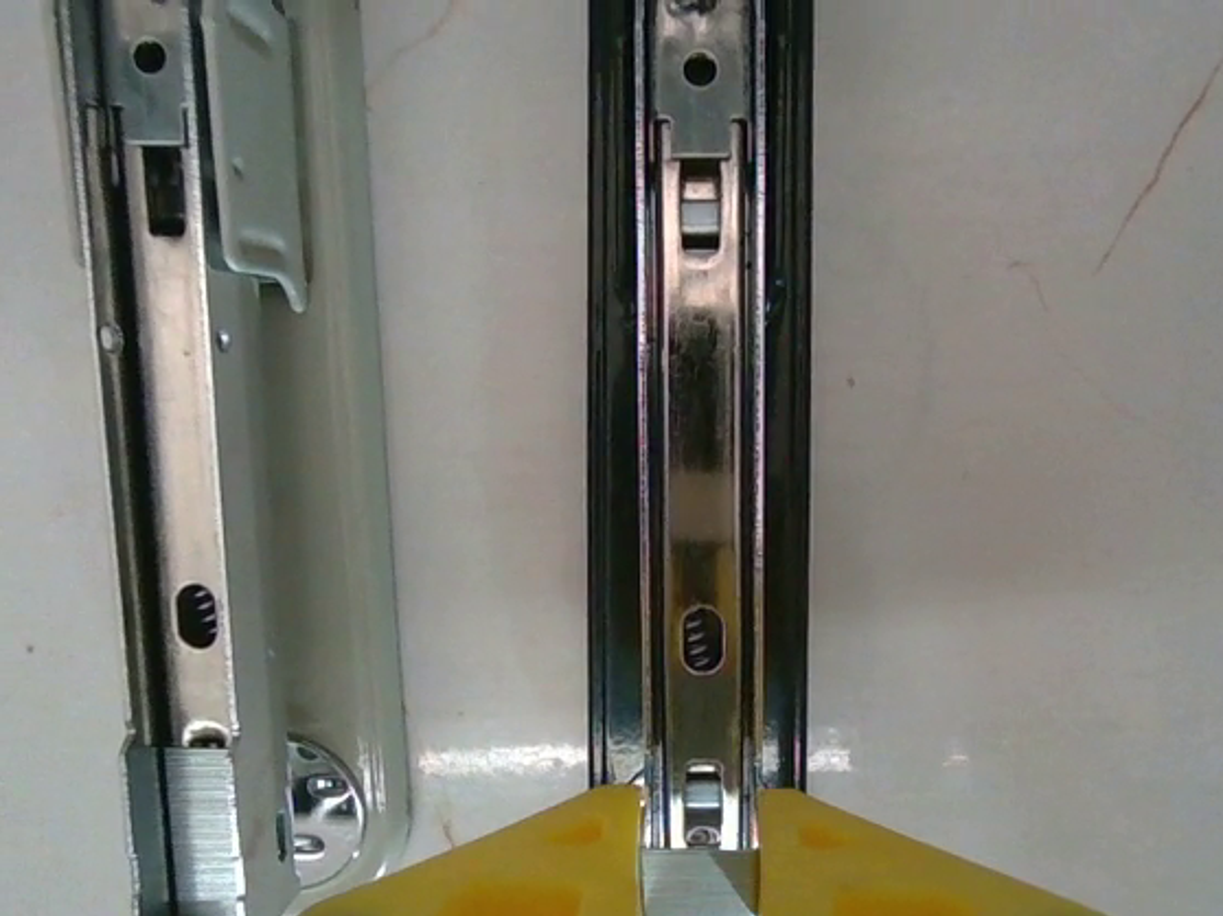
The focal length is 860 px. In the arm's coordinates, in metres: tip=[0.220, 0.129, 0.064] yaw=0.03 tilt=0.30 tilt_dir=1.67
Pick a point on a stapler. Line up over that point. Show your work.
Stapler: at (698, 439)
Going straight down, the gripper lands at: (707, 766)
Gap right in the image ≈ -0.002 m
Gap up in the image ≈ 0.041 m
Image right, in the arm's axes = (cos(yaw), sin(yaw)) = (cos(0.03), sin(0.03)) = (1.000, 0.030)
Image up, in the arm's axes = (-sin(yaw), cos(yaw)) = (-0.030, 1.000)
Move = gap right × image right + gap up × image up = -0.002 × (1.000, 0.030) + 0.041 × (-0.030, 1.000) = (-0.003, 0.041) m
Target = tip + move = (0.220, 0.129) + (-0.003, 0.041) = (0.217, 0.170) m
Distance to move = √((-0.003)² + 0.041²) = 0.041 m
Lined up to begin with (within 0.02 m)? 0.041 ≥ 0.02, so no
